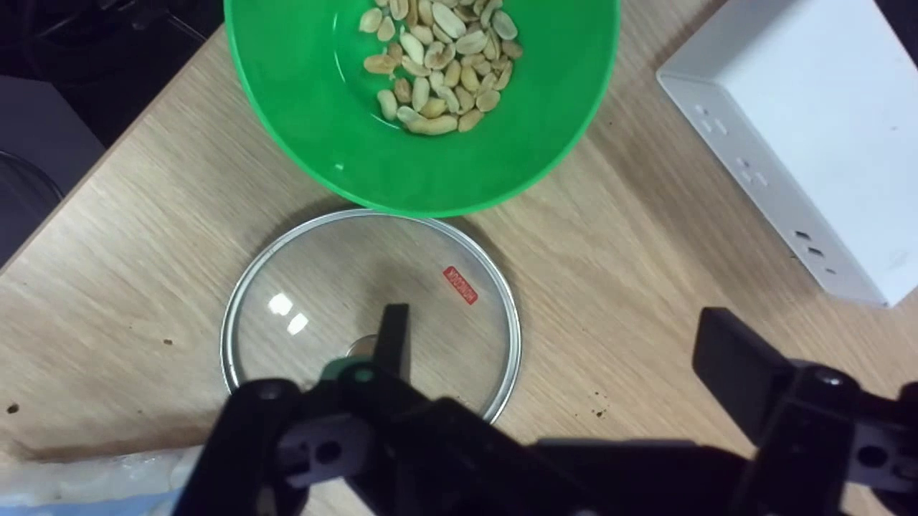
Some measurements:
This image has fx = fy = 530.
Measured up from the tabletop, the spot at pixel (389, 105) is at 0.7 inches.
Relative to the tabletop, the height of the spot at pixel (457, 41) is 0.9 inches.
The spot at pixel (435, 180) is 2.0 inches above the tabletop.
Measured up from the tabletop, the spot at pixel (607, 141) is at 0.0 inches.
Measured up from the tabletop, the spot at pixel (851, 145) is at 2.8 inches.
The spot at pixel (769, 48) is 2.8 inches above the tabletop.
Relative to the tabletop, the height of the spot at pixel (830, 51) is 2.8 inches.
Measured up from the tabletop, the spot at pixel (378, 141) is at 1.0 inches.
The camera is 11.8 inches above the tabletop.
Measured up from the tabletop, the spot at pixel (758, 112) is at 2.7 inches.
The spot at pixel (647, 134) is 0.0 inches above the tabletop.
